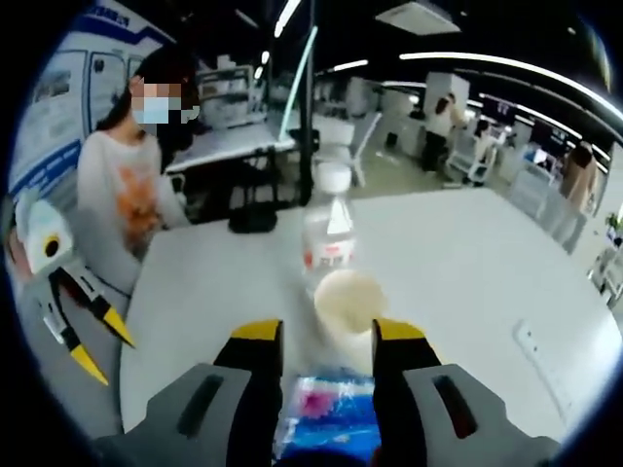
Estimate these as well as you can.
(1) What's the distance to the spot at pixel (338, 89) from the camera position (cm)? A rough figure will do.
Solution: The camera is 326cm from the spot at pixel (338, 89).
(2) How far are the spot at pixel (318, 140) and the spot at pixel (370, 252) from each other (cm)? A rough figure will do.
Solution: About 33cm apart.
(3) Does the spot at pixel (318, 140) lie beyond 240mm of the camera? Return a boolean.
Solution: True
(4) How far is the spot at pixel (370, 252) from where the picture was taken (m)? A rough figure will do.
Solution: It's roughly 0.34m from the lens.
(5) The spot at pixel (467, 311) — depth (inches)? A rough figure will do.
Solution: The depth is 9in.
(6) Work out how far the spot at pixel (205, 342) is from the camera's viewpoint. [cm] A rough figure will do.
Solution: Approximately 20cm.
